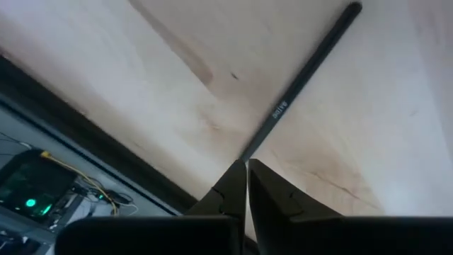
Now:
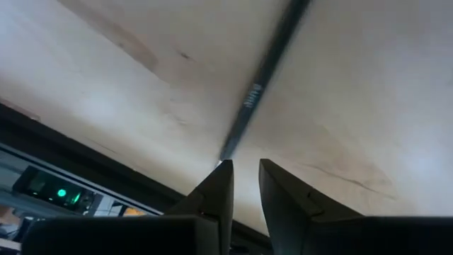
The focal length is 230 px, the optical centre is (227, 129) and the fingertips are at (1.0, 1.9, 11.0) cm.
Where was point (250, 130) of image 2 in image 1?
[268, 138]
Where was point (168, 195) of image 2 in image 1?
[184, 197]
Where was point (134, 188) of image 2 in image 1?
[160, 188]
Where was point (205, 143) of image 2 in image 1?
[228, 147]
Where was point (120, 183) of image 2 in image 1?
[149, 182]
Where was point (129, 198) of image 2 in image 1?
[158, 198]
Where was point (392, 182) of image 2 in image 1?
[373, 190]
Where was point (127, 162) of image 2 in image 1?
[152, 161]
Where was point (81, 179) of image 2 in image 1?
[121, 176]
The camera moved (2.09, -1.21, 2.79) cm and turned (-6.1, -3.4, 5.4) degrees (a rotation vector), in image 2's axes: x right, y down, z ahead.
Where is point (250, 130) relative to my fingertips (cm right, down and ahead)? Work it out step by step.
Match in image 1: (268, 138)
Lens distortion: small
Corrected for the turn = (268, 138) rotated by (6.1, 3.4, -5.4) degrees = (282, 109)
Disparity in x = 282 - 250 = 32 px
Pixels from centre = 282 - 227 = 55 px
Depth = (focal length * move right - pixels from centre * move ahead) / disparity = (230 * 2.09 - 55 * 2.79) / 32 = (480.7 - 153.45) / 32 = 327.25 / 32 = 10.2 cm
Right of the camera = (x - centre x) * depth / focal length = (250 - 227) * 10.2 / 230 = 1.0 cm
Down from the camera = (y - centre y) * depth / focal length = (130 - 129) * 10.2 / 230 = 0.0 cm
From the fingertips = (right, down, depth) - fingertips = (1.0, 0.0, 10.2) - (1.0, 1.9, 11.0) = (0.0, -1.9, -0.8) cm
If I closed now, would that point be between the fingertips? no
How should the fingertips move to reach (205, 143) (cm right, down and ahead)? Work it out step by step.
Match in image 1: (228, 147)
Lens distortion: small
Corrected for the turn = (228, 147) rotated by (6.1, 3.4, -5.4) degrees = (242, 122)
Disparity in x = 242 - 205 = 37 px
Pixels from centre = 242 - 227 = 15 px
Depth = (focal length * move right - pixels from centre * move ahead) / disparity = (230 * 2.09 - 15 * 2.79) / 37 = (480.7 - 41.85) / 37 = 438.85 / 37 = 11.9 cm
Right of the camera = (x - centre x) * depth / focal length = (205 - 227) * 11.9 / 230 = -1.1 cm
Down from the camera = (y - centre y) * depth / focal length = (143 - 129) * 11.9 / 230 = 0.7 cm
From the fingertips = (right, down, depth) - fingertips = (-1.1, 0.7, 11.9) - (1.0, 1.9, 11.0) = (-2.1, -1.2, 0.9) cm
If I closed now, would that point be between the fingertips? maybe
